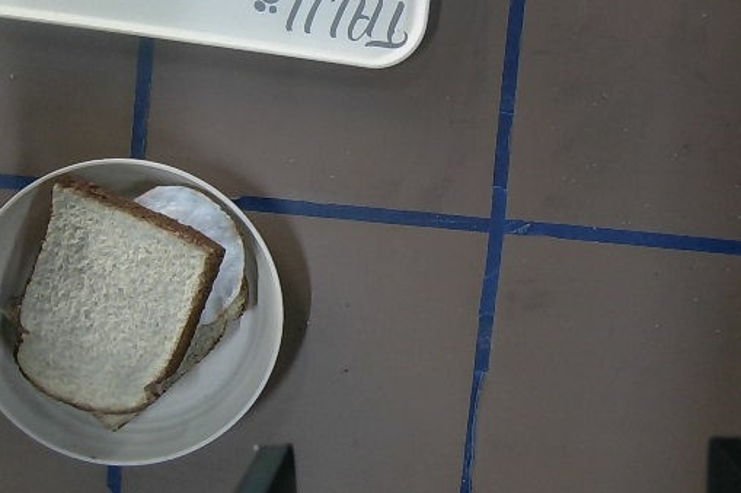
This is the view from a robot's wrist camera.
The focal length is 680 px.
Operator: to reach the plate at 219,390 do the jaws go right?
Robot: Nope
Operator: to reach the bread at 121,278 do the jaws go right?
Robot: Nope
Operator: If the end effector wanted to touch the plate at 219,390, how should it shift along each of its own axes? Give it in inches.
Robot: Move 6.5 in left, 3.7 in down and 11.3 in forward.
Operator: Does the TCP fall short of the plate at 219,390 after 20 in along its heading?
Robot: Nope
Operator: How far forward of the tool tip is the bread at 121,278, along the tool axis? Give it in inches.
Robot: Roughly 10.1 in ahead of the tips.
